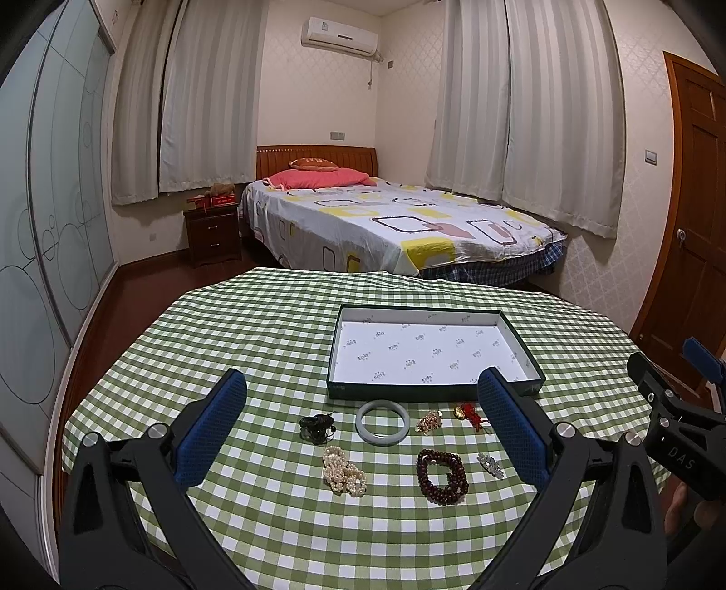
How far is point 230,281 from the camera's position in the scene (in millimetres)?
717

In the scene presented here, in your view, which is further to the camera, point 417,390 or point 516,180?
point 516,180

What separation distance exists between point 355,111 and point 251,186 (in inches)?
58.02

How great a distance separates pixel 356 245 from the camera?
94.7 cm

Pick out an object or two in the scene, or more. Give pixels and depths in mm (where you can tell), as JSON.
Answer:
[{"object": "table", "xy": [226, 327], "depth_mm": 498}, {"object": "empty box", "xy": [433, 392], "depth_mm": 352}, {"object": "bangle", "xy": [382, 423]}]

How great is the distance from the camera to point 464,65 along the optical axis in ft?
5.122

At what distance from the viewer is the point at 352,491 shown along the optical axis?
0.240 metres

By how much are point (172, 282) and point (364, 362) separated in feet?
6.369

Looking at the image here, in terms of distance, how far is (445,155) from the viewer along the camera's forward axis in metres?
2.071

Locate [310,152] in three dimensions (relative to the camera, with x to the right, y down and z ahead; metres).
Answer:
(-0.519, -1.399, 2.498)

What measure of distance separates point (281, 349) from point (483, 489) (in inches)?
14.62

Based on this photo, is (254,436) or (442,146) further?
(442,146)

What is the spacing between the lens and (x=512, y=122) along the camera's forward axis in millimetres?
1515

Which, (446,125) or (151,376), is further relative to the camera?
(446,125)

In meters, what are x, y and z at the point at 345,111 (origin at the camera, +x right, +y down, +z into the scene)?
(-0.191, -1.950, 2.554)

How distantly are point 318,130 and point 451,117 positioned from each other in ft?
4.431

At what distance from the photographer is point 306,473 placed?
25.8 cm

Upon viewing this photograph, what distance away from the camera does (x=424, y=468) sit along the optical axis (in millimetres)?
262
